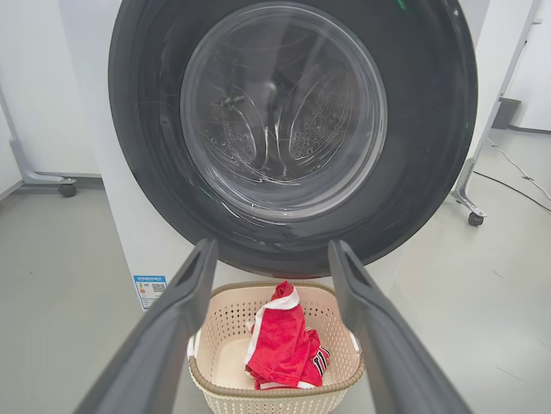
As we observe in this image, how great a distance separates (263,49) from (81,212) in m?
0.98

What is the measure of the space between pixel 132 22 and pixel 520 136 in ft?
11.83

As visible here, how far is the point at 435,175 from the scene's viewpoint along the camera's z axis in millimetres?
353

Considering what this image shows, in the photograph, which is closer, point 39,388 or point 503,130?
point 39,388

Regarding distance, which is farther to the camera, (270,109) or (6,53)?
(6,53)

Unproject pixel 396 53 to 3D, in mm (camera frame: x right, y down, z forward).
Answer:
(155, -195, 363)

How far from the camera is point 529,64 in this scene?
2.67m

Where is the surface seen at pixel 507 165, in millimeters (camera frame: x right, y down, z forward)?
(1605, -289, 1897)

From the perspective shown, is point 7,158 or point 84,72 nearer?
point 84,72

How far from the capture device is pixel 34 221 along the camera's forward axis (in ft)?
3.19

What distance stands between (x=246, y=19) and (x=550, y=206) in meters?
1.74

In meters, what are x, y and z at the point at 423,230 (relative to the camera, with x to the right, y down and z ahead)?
(0.572, 0.095, 1.070)

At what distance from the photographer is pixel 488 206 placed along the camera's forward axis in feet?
4.27

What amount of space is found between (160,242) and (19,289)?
19.24 inches

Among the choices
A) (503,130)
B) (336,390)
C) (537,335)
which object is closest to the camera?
(336,390)

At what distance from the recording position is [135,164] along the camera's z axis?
0.44 meters

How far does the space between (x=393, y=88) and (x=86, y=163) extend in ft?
3.84

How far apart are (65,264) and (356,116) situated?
0.86m

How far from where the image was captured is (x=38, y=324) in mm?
611

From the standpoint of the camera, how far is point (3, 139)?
1007mm

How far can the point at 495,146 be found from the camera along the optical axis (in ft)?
7.52

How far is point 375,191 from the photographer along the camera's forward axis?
441 mm

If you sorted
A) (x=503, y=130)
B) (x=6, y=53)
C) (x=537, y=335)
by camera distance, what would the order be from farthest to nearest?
(x=503, y=130)
(x=6, y=53)
(x=537, y=335)
